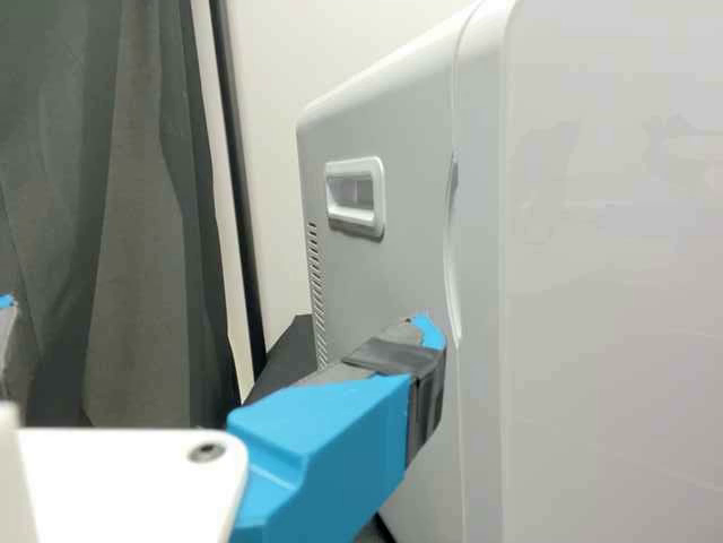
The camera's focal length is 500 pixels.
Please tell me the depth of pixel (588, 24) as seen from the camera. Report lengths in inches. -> 8 inches from the camera.
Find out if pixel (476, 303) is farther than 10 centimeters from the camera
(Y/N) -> Y.
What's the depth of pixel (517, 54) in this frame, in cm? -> It's about 20 centimeters away.
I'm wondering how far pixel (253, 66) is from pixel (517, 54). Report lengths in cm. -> Straight line: 142 centimeters.
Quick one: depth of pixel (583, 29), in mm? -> 202 millimeters.
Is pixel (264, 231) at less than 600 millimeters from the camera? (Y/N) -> N.
